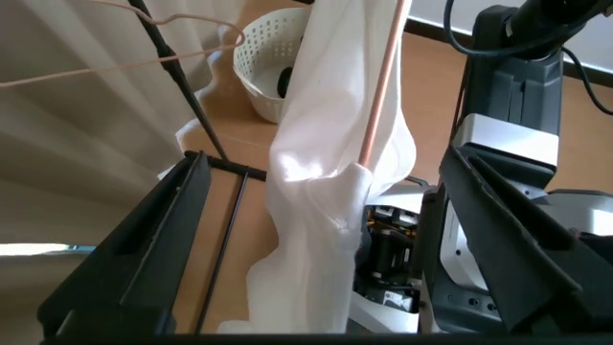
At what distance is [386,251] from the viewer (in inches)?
46.31

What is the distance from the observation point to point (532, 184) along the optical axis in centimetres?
48.0

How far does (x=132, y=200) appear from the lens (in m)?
1.093

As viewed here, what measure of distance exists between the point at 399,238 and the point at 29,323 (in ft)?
3.639

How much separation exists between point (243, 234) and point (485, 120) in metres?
1.084

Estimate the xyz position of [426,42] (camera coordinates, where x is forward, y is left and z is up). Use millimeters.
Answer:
(1601, -627, 670)

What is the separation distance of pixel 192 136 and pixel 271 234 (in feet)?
1.915

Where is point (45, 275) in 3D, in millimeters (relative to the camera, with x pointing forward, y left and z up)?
(747, 627, -249)

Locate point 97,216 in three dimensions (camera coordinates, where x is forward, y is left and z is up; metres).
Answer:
(0.925, 0.620, -0.130)

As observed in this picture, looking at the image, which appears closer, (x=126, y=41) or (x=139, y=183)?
(x=126, y=41)

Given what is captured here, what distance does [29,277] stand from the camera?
2.304 feet

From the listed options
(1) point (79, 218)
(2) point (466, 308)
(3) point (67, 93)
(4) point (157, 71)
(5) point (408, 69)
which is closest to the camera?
(2) point (466, 308)

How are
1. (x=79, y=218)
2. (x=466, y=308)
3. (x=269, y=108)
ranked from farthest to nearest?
(x=269, y=108) > (x=79, y=218) > (x=466, y=308)

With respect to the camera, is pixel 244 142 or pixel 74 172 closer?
pixel 74 172

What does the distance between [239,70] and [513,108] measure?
40.81 inches

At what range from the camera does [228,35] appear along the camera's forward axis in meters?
1.549

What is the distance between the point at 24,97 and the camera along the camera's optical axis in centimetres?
62.5

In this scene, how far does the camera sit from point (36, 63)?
606mm

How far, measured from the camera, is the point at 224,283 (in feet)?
4.248

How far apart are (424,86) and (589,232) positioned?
4.109 ft

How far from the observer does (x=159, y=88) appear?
1.094 m

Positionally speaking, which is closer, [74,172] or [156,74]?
[74,172]

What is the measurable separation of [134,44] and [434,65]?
1337mm
